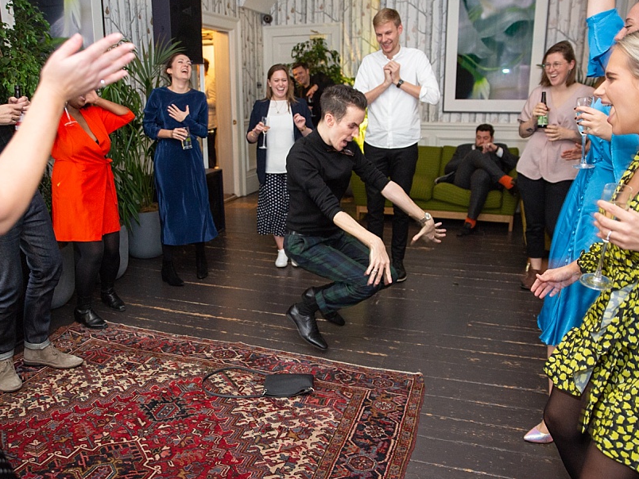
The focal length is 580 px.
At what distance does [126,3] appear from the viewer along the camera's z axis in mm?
5241

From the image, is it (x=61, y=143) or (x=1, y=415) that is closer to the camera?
(x=1, y=415)

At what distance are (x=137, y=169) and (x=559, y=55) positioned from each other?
295cm

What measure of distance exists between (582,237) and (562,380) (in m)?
0.73

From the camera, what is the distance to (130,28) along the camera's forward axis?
5289 mm

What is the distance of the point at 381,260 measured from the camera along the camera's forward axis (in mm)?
2636

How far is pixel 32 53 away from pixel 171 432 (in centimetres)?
253

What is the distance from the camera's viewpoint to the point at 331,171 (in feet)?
9.84

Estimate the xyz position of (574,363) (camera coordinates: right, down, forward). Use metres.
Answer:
(0.68, 0.33, 1.58)

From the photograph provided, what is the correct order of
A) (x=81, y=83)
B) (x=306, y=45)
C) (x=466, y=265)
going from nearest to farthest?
1. (x=81, y=83)
2. (x=466, y=265)
3. (x=306, y=45)

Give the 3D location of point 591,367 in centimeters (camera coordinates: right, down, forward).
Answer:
(71, 34, 155)

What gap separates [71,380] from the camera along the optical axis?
108 inches

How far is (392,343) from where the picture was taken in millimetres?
3202

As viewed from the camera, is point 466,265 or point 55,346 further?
point 466,265

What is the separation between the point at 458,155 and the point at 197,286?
3516 millimetres

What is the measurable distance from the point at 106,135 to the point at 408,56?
7.06 ft

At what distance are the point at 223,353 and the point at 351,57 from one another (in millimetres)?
5683

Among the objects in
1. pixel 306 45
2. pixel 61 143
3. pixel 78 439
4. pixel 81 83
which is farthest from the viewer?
pixel 306 45

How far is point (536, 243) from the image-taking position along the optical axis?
162 inches

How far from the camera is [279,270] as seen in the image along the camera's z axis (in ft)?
14.8

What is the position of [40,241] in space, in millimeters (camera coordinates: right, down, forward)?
(-1293, 11, 2649)

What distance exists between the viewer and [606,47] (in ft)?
7.63
